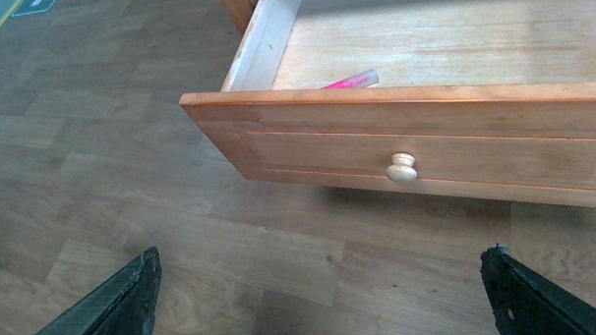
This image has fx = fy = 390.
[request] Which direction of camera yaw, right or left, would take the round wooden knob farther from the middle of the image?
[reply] left
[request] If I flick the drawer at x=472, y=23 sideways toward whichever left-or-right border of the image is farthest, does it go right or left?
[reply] left
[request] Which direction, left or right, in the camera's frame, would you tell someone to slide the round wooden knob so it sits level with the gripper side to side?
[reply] left
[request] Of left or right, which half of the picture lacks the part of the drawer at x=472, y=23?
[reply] left
